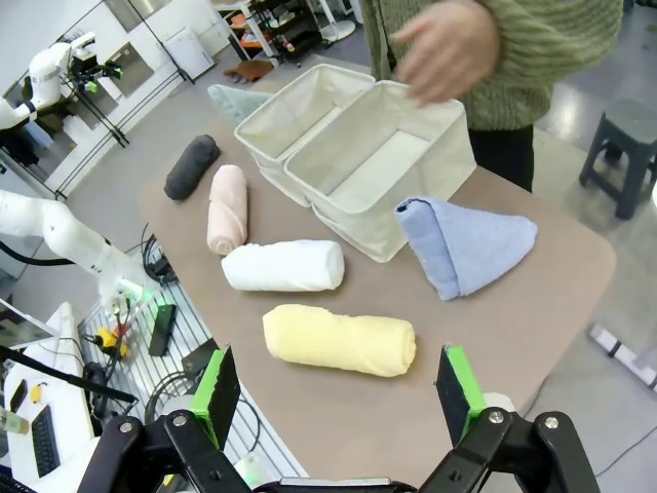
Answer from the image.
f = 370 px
* **the blue cone near (467,243) range from camera (centimeters):** 48.1
* **camera depth of the white roll near (284,265) (centimeters):** 62.7
* **the surface at (507,340) distance to camera (centimeters):** 49.2
* **the yellow roll near (339,340) depth estimate (centimeters):** 51.7
* **camera depth of the surface at (149,95) (centimeters):** 378.4
* **distance from camera to the surface at (267,237) (centimeters):** 77.6
* **the surface at (334,376) depth (centimeters):** 56.8
* **d(the surface at (334,376), the blue cone near (467,243)) (centimeters):** 28.8
